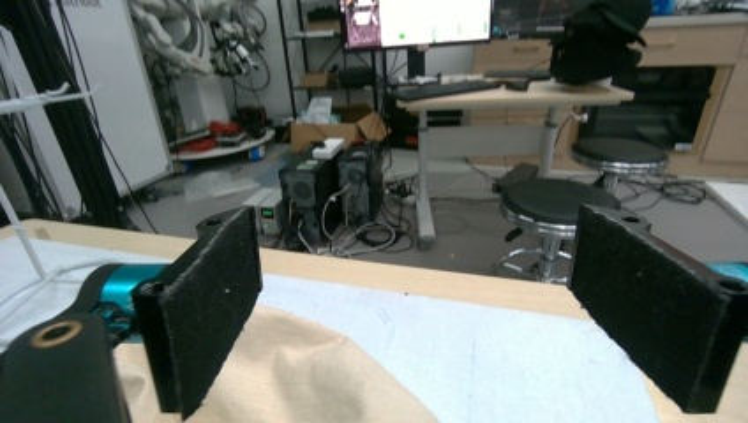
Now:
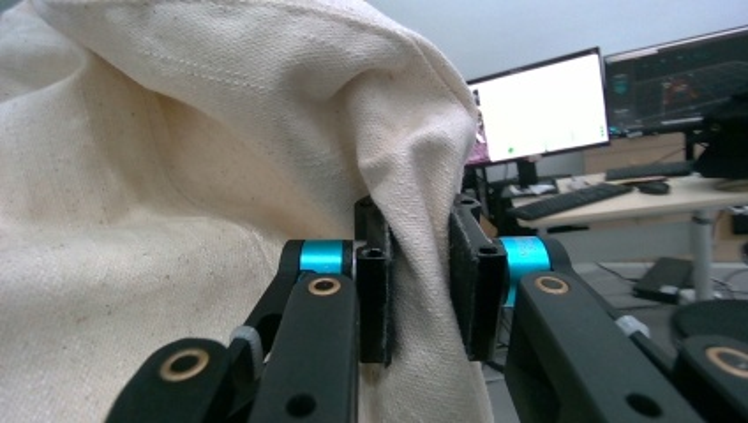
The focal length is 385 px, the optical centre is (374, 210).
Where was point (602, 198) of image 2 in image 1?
[473, 90]
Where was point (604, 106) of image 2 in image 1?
[491, 3]
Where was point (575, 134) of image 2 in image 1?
[462, 28]
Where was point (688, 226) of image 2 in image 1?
[541, 130]
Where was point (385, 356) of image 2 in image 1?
out of view
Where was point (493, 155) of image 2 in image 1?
[384, 40]
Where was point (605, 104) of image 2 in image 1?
[493, 2]
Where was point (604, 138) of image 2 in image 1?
[485, 35]
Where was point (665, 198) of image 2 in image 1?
[523, 93]
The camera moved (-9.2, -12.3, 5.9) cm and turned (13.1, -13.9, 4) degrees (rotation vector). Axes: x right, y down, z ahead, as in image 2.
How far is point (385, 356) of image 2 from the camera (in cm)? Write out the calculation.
In image 1: out of view, so can't triangulate
Estimated depth ≈ 8.6 cm
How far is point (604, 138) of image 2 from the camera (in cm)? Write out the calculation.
In image 1: (485, 35)
Lens distortion: small
With the camera's turn undone = (485, 35) rotated by (-13.1, 13.9, -4) degrees = (572, 111)
Shift in x = 572 - 604 = -32 px
Pixels from centre = 572 - 374 = 198 px
Depth = (focal length × move right - pixels from centre × move ahead) / shift = (385 × (-9.2) - 198 × 5.9) / (-32) = (-3542 - 1168.2) / (-32) = -4710.2 / (-32) = 147.2 cm
